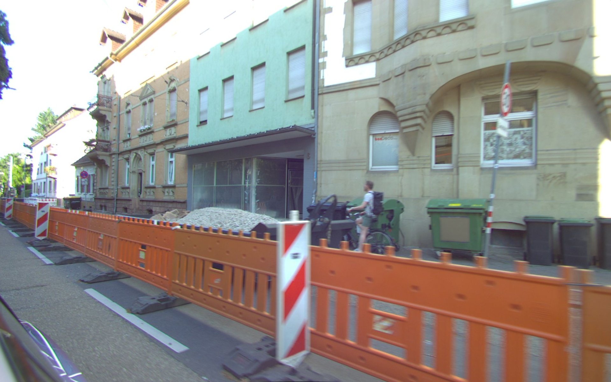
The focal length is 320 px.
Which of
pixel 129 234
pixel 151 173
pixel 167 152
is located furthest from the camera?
pixel 151 173

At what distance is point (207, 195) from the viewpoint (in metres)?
17.2

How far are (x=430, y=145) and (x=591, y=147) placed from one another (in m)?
3.46

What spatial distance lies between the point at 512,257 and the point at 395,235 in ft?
10.6

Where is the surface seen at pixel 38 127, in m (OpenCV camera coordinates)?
(-51.28, -11.84, 62.18)

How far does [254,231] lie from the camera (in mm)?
5970

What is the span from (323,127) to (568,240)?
23.3 ft

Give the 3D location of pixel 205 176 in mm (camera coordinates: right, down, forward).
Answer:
(-5245, -733, 17539)

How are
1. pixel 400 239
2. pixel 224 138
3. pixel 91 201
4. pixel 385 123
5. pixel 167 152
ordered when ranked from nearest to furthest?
pixel 400 239, pixel 385 123, pixel 224 138, pixel 167 152, pixel 91 201

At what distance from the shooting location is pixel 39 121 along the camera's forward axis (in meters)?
63.6

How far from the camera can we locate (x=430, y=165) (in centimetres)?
902

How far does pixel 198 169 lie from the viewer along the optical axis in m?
17.0

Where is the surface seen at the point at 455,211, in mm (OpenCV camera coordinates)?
(3602, 492, 7370)

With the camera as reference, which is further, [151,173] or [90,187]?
[90,187]

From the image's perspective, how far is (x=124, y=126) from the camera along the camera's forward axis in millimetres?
24465

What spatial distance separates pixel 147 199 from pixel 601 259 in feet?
70.7

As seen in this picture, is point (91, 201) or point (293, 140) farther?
point (91, 201)

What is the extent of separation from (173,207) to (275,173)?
25.3ft

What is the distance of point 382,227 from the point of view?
7191 mm

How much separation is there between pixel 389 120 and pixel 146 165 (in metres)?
17.1

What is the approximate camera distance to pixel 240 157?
13.9 meters

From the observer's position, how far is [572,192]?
7326 millimetres

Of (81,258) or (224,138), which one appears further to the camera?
(224,138)
